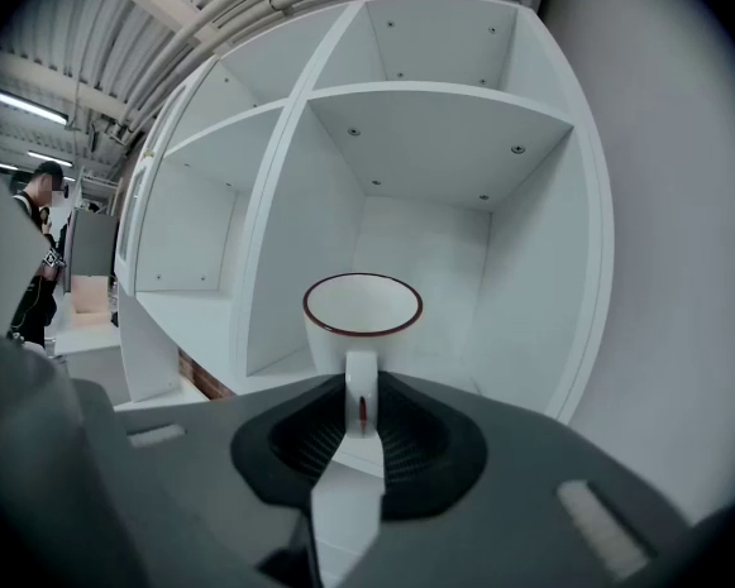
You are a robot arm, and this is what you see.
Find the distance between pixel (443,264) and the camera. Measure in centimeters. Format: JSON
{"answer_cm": 35.5}
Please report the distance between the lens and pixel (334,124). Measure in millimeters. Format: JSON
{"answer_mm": 188}
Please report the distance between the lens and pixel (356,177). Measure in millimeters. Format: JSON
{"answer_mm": 308}
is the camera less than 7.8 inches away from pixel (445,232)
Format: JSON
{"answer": false}
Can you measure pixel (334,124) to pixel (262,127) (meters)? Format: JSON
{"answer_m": 0.136}
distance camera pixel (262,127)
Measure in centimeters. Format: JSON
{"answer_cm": 21.5}
